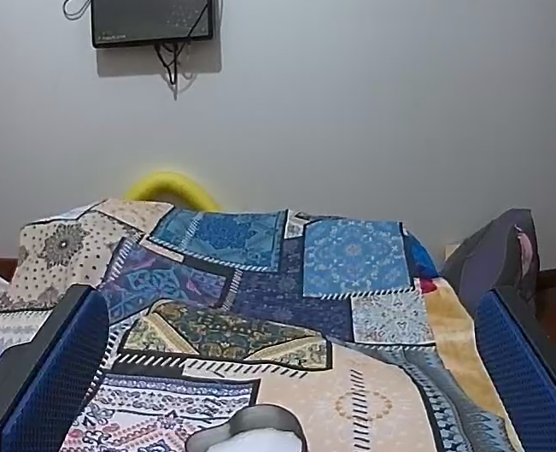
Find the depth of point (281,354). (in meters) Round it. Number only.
0.59
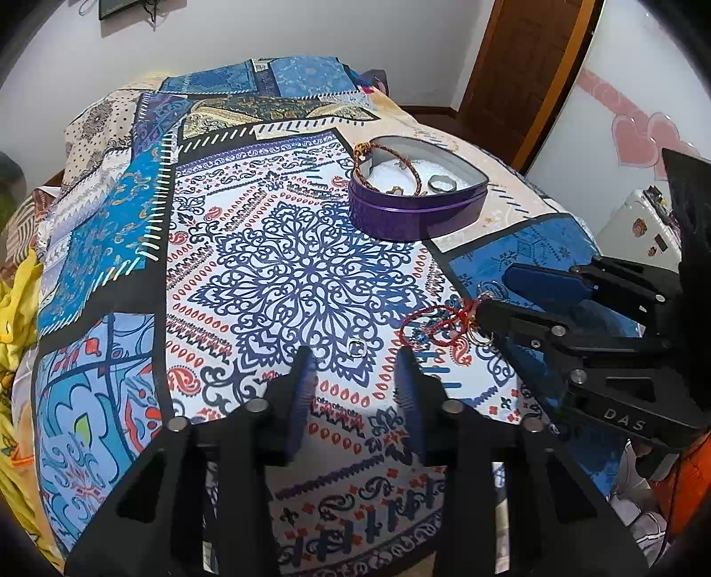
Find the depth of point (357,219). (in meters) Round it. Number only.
0.18
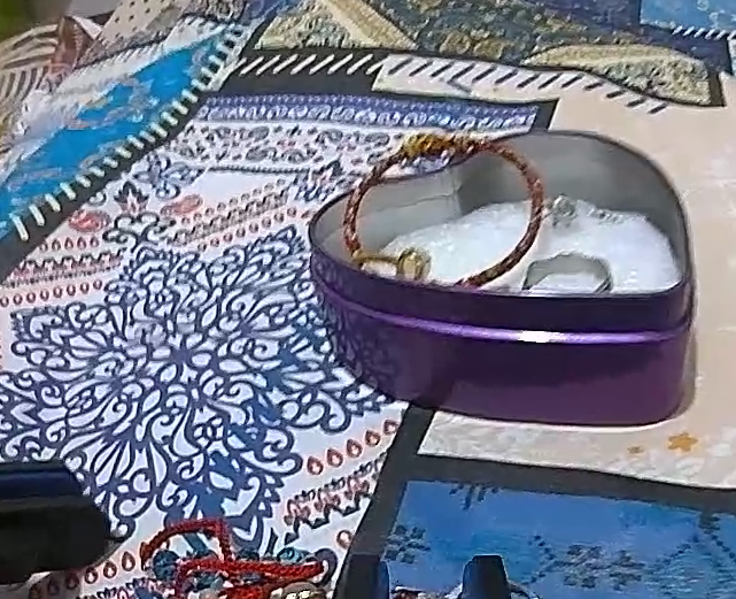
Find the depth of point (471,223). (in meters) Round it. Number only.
0.21
